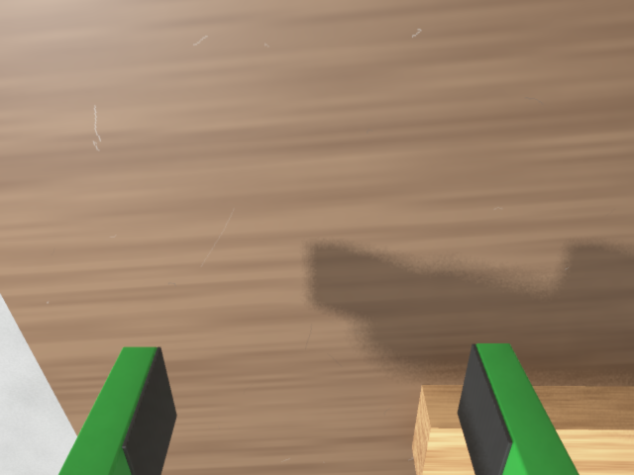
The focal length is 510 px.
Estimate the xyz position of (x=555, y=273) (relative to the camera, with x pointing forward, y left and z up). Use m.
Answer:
(0.157, -0.074, -0.011)

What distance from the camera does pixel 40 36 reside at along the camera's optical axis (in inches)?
4.79

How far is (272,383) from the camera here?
18.5cm

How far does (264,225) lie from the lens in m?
0.15

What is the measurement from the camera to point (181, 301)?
165 mm

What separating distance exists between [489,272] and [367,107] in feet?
0.22

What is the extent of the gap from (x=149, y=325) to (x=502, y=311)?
117 mm

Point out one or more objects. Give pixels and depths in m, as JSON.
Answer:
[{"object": "block", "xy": [571, 410], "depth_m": 0.175}]

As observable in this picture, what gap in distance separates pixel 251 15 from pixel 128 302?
0.322ft

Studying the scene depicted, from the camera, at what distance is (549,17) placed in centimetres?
11.8

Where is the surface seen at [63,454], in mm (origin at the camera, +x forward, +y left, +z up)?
(210, 104, -90)

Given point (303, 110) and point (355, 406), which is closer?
point (303, 110)

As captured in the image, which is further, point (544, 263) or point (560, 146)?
point (544, 263)

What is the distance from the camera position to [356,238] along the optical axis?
0.15 m

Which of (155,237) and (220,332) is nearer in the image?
(155,237)

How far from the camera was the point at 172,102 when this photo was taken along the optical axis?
0.13 metres

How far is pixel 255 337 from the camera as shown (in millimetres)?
173

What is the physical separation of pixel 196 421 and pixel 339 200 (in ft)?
0.36
